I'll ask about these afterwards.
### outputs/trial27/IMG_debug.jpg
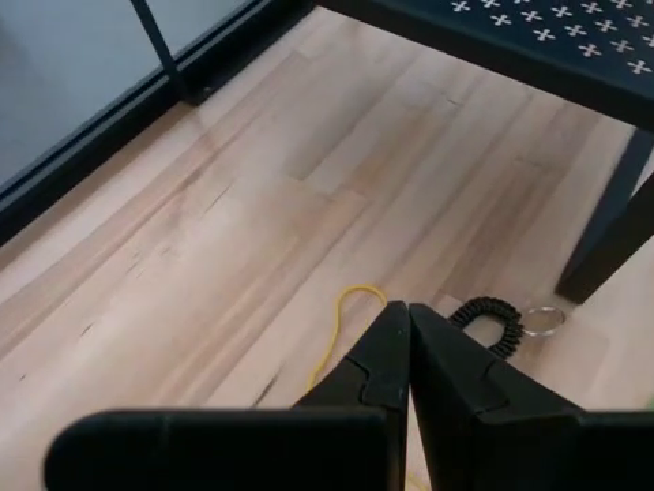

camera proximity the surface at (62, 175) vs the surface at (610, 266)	the surface at (610, 266)
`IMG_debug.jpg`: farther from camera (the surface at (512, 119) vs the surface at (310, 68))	the surface at (310, 68)
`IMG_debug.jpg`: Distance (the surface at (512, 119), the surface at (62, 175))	31.4 centimeters
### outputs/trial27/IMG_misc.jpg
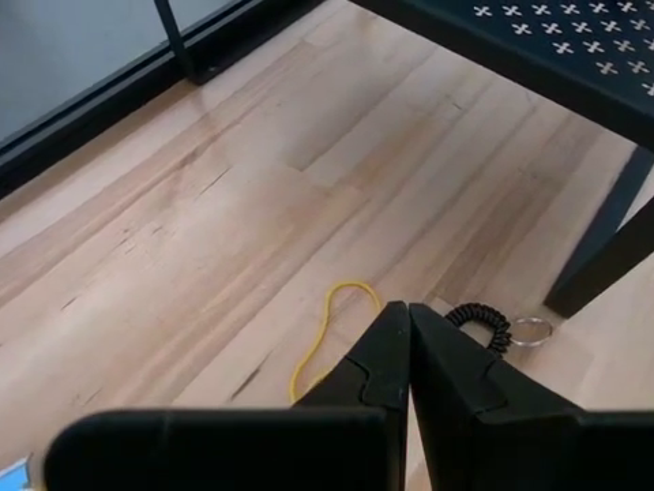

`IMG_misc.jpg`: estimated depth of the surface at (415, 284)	25.1 centimeters
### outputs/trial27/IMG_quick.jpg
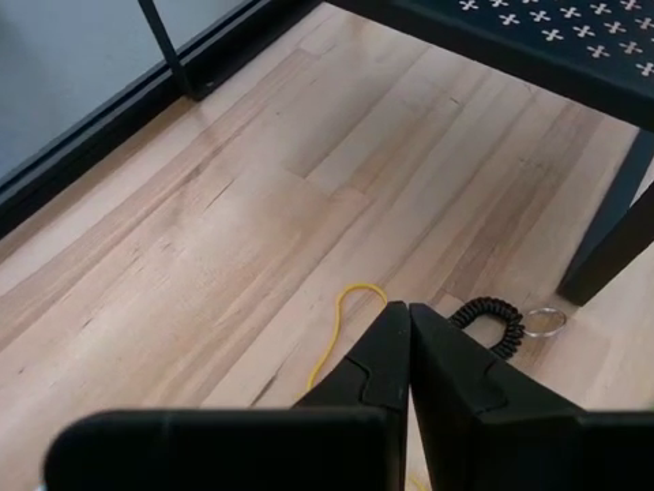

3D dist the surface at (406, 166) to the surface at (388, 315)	21.5 centimeters
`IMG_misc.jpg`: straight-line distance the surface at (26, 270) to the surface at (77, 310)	4.4 centimeters
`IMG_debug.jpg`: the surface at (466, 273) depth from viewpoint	25.0 centimeters
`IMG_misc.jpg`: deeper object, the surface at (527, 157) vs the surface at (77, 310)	the surface at (527, 157)
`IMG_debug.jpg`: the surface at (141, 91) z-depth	34.0 centimeters
